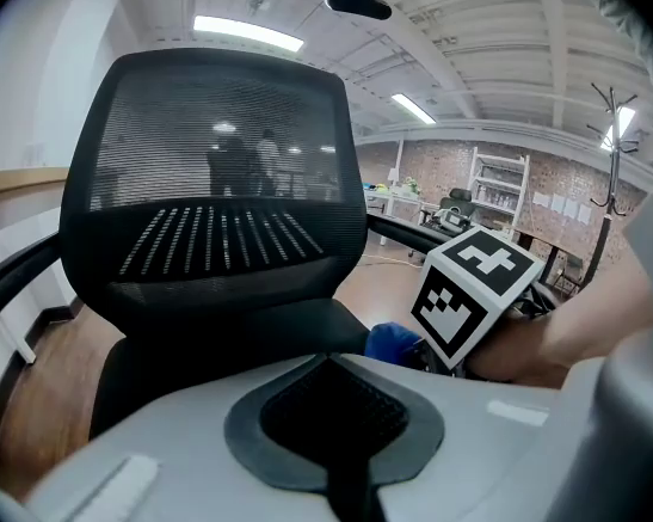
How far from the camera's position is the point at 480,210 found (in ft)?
9.459

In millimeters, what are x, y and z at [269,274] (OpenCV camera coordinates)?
(-101, 23, 307)

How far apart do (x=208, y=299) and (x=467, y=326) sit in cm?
34.6

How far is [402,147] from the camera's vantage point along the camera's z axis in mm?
4094

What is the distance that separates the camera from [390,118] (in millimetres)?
3657

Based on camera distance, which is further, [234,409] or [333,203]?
[333,203]

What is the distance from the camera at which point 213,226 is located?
23.8cm

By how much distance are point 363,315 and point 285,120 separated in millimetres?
1050

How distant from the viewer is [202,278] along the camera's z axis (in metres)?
0.249

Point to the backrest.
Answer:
(221, 189)

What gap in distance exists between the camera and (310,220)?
11.80 inches

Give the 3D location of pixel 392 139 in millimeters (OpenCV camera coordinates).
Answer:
(1760, -3295, 4226)

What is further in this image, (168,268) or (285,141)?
(285,141)

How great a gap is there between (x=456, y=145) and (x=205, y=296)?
16.298ft

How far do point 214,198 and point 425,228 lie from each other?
31.8 centimetres

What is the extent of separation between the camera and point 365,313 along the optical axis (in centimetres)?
111.1

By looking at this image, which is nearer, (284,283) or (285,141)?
(285,141)

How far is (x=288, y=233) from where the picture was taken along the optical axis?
29.1cm
